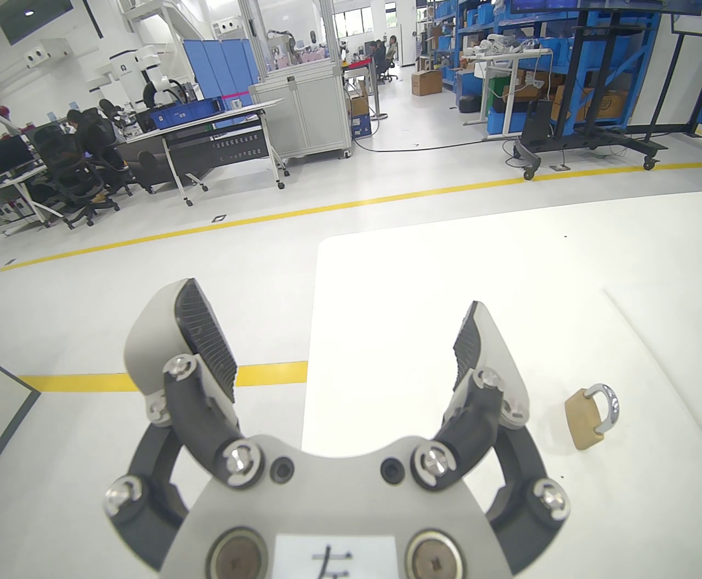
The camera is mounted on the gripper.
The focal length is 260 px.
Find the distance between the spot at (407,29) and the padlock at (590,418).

The spot at (407,29) and the padlock at (590,418) sit about 860.5 centimeters from each other.

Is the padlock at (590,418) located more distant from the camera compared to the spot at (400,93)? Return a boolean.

False

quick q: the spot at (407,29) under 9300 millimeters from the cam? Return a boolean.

True

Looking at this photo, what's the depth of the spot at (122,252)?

Along the camera's viewing axis, the spot at (122,252) is 230.9 centimeters out.

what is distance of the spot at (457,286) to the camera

In this image, the depth of the spot at (457,286) is roughly 37.6 centimeters.

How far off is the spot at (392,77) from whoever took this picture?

The z-distance from the camera to the spot at (392,77) is 635.6 centimeters.

